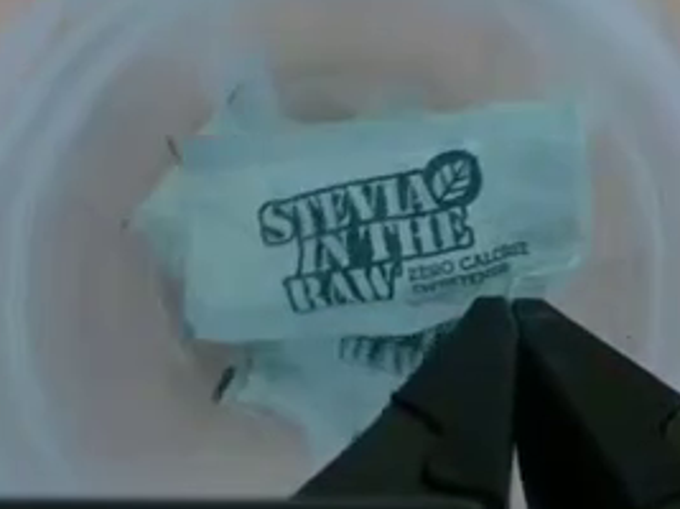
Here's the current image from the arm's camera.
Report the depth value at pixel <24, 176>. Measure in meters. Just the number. 0.148
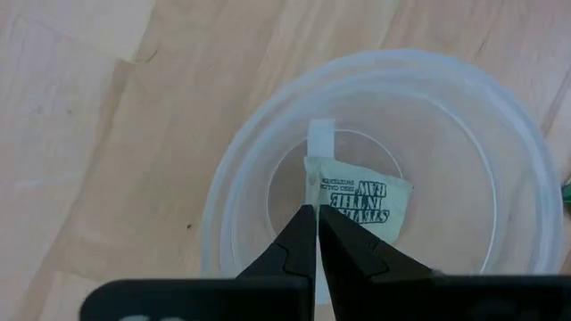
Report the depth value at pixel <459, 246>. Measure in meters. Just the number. 0.146
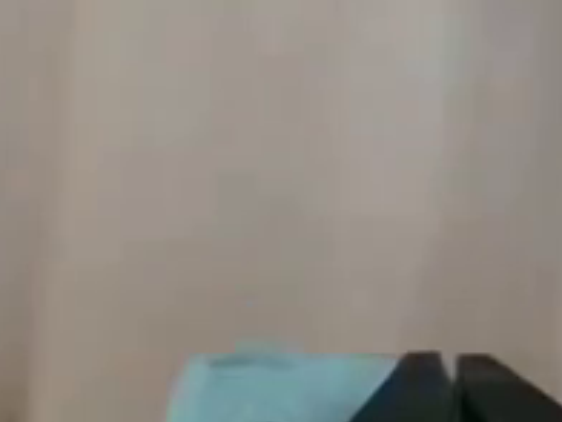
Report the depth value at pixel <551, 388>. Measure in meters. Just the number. 0.154
